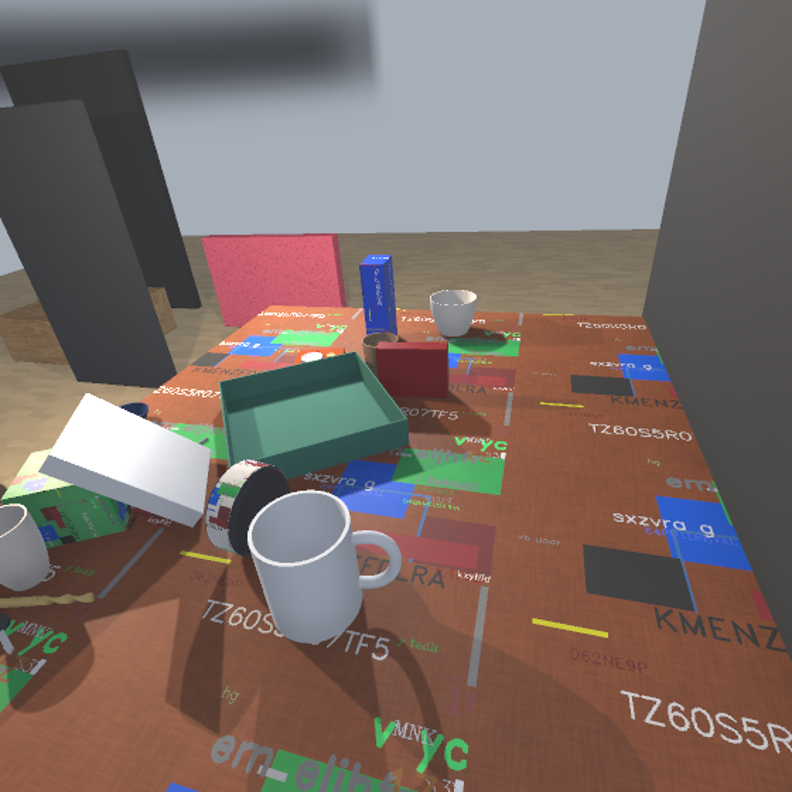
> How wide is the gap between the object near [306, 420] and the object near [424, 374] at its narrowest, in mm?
About 6 mm.
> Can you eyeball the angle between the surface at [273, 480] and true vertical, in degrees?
About 0 degrees.
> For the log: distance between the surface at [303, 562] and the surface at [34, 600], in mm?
About 275 mm.
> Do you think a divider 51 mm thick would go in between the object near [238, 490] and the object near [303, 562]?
No.
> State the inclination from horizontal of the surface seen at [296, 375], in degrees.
About 90 degrees.
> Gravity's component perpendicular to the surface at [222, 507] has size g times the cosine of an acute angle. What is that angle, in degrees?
About 47 degrees.
